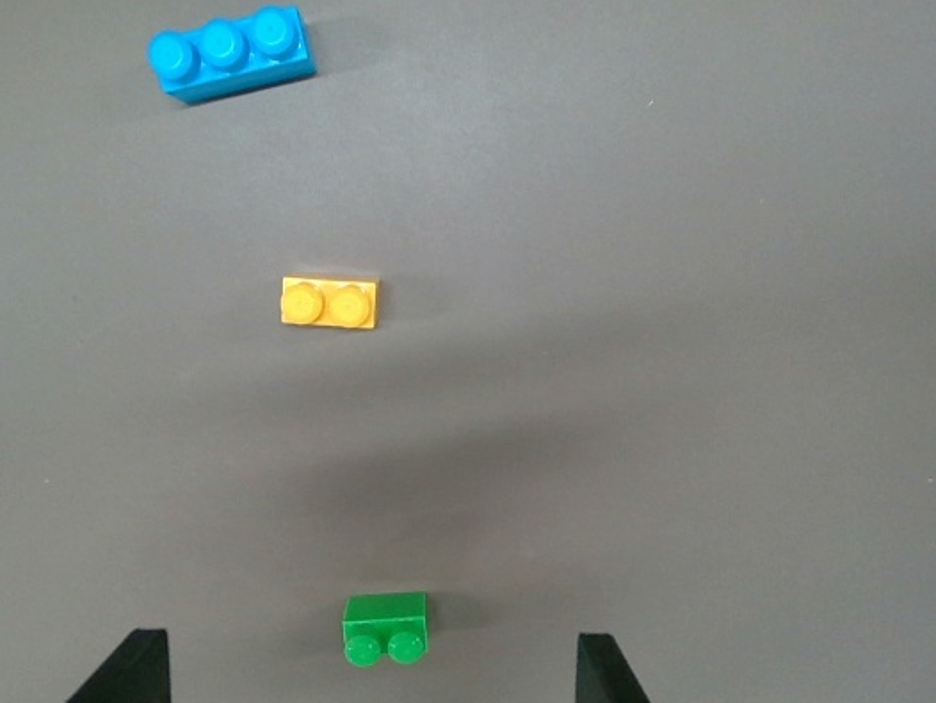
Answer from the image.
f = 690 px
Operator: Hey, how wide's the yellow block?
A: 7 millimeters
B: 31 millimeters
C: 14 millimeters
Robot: B
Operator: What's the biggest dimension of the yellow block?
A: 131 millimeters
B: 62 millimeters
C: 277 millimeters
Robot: B
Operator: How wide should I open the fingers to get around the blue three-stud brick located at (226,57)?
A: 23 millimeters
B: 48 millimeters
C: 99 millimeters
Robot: B
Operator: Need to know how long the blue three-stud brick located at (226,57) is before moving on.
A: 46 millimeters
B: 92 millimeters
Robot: B
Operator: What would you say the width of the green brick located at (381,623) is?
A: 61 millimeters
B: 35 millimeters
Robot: A
